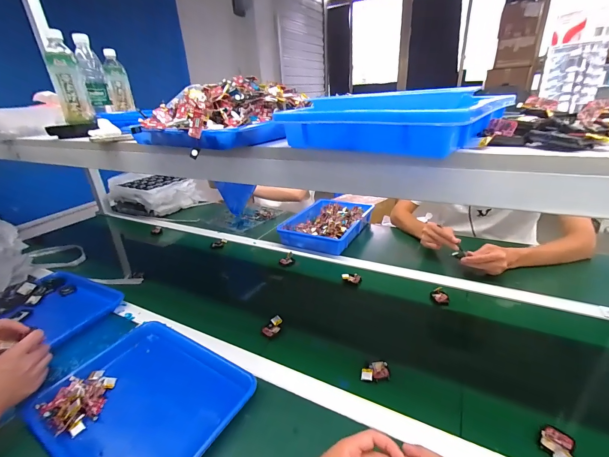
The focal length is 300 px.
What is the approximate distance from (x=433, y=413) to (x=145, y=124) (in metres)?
0.606

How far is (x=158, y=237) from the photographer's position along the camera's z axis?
1.235 m

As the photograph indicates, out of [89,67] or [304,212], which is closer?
[89,67]

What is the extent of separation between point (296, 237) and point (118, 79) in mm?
711

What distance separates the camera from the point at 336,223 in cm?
101.7

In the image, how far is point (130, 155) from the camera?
1.743 feet

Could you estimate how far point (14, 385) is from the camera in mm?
469

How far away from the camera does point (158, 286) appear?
0.896 metres

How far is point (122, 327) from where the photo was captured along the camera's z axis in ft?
2.301

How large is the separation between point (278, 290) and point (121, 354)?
26.70 inches

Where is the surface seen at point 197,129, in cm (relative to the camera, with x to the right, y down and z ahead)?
(-12.6, -11.7, 35.1)

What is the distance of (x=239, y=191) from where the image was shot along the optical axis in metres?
1.096

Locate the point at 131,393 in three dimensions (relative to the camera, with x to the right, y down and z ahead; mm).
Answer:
(-313, 299, 539)

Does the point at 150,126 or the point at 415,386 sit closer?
the point at 150,126

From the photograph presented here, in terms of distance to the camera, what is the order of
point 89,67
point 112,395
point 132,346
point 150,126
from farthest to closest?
point 89,67 → point 132,346 → point 112,395 → point 150,126

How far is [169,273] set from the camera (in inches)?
59.15

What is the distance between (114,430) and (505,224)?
1.178m

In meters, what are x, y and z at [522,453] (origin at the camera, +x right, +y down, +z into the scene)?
(0.307, 0.317, 0.419)

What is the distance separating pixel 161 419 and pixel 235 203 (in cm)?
76.8

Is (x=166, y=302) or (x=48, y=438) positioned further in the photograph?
(x=166, y=302)

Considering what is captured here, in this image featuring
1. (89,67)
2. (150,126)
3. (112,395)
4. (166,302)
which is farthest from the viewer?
(166,302)

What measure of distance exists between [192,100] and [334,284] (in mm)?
574

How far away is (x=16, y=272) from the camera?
87.1 cm
